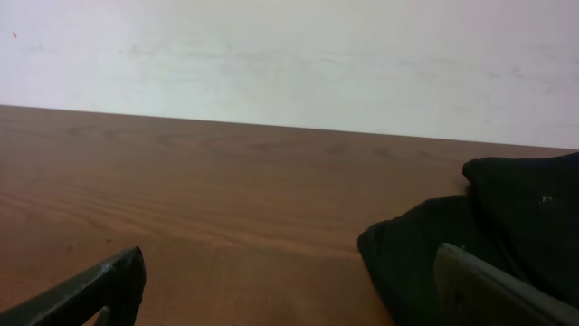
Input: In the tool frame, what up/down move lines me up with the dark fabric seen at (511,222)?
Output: Down 12.7 cm
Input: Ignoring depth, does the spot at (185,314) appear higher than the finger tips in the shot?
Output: No
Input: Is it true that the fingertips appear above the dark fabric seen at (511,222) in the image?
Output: No
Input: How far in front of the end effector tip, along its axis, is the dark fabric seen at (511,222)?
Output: 20.0 cm
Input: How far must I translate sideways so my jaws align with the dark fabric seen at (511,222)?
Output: Right 25.2 cm
